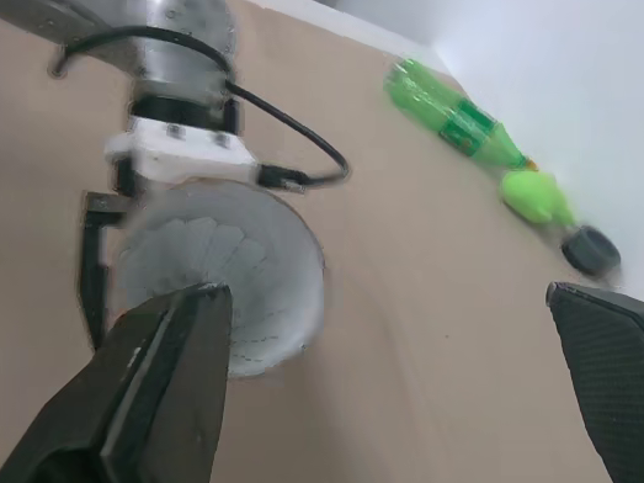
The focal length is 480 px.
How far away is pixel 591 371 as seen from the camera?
8.3 centimetres

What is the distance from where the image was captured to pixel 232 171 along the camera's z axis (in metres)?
0.203

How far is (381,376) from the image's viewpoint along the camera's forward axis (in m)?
0.344

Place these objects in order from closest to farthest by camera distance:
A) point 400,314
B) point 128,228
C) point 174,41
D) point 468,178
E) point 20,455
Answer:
point 20,455 → point 128,228 → point 174,41 → point 400,314 → point 468,178

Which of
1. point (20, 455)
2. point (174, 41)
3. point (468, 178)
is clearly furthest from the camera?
point (468, 178)

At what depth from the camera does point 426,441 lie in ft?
1.057

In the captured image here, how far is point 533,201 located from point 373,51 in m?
0.367

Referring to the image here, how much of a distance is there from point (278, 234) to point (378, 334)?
0.743 ft

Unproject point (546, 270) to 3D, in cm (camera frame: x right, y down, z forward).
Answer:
(27.6, 3.6, 57.7)

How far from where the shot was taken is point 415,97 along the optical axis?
25.69 inches

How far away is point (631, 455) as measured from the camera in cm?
7.1

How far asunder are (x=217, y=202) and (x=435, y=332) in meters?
0.289

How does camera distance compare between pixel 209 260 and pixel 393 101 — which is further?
pixel 393 101

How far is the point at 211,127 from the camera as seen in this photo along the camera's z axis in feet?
0.831

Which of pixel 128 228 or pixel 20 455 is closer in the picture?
pixel 20 455

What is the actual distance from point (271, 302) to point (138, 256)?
1.75 inches

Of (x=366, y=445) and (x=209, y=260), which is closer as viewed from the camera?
(x=209, y=260)

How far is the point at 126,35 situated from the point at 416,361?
287 mm

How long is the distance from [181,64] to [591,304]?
223 mm

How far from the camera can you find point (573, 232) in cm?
64.5

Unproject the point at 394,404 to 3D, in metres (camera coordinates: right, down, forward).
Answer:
(0.051, 0.114, 0.332)

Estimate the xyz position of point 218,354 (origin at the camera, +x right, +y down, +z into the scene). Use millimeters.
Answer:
(-19, 21, 90)

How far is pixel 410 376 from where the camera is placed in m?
0.356
